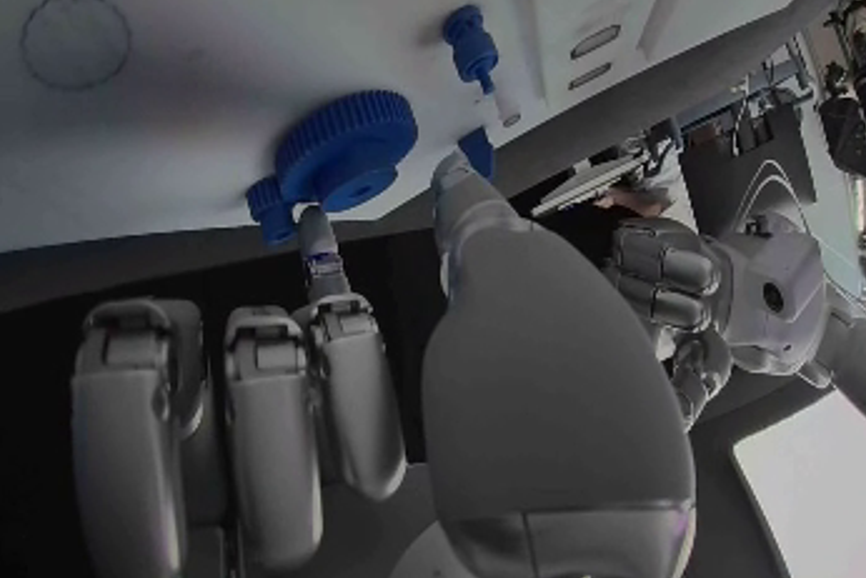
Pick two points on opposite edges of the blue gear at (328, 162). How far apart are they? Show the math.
Real span ≈ 5.4 cm
Edges: (280, 186), (415, 119)
Span in pixels = √((415 - 280)² + (186 - 119)²) = 151 px
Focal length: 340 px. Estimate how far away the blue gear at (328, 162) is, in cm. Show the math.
Distance from the camera = focal length × real span / span in pixels = 340 × 5.4 / 151 = 12.2 cm
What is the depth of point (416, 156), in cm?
19.6
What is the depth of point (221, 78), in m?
0.073
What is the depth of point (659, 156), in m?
1.099
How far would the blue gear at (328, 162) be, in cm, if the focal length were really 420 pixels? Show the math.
Distance from the camera = focal length × real span / span in pixels = 420 × 5.4 / 151 = 15.0 cm
